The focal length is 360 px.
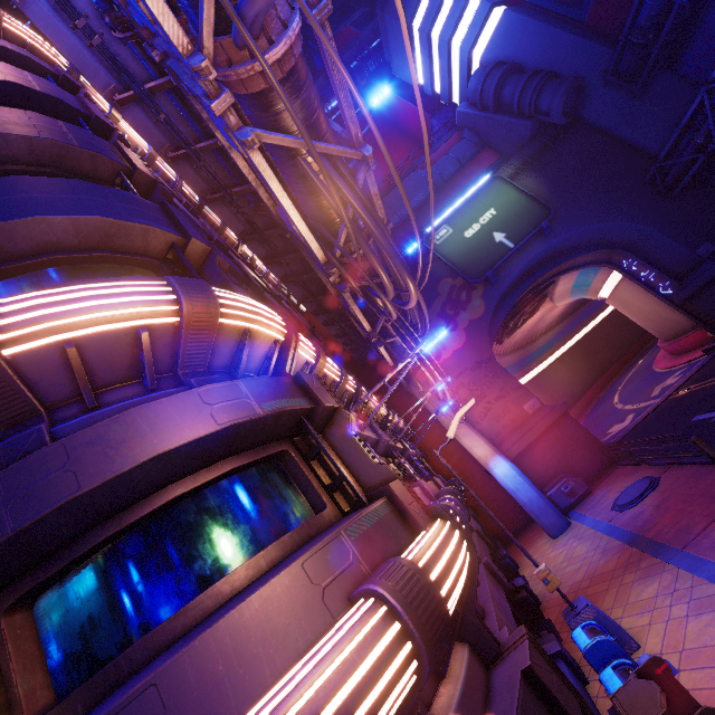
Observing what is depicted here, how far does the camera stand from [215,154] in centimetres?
933

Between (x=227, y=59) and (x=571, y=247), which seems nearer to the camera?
(x=227, y=59)

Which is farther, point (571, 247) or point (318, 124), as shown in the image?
point (571, 247)

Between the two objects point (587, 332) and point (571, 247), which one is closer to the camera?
point (571, 247)

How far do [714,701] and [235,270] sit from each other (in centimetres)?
1491

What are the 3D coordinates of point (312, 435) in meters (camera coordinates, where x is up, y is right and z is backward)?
(-1.15, -0.67, -5.27)

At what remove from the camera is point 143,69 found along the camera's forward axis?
7.79m

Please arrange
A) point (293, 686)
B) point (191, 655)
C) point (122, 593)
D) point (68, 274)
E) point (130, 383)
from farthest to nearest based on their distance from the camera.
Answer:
point (68, 274), point (130, 383), point (122, 593), point (191, 655), point (293, 686)

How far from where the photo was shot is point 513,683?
3947mm

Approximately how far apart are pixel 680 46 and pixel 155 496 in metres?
35.4

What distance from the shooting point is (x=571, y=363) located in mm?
56406

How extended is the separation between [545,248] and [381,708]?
2784 cm

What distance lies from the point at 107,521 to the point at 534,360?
189ft

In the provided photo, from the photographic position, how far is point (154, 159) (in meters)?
15.5

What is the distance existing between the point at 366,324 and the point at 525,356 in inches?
1772

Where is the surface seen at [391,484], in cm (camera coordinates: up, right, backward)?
(-179, 48, -505)

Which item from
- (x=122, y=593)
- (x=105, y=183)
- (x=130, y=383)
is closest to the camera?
(x=122, y=593)

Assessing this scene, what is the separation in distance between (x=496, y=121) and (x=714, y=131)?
44.8ft

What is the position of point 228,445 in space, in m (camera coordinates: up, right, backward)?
(-1.09, -1.60, -4.44)

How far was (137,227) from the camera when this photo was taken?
6.63 meters

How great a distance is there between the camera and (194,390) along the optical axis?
4441 millimetres

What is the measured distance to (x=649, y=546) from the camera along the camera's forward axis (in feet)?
34.2

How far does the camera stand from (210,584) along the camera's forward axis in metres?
3.75
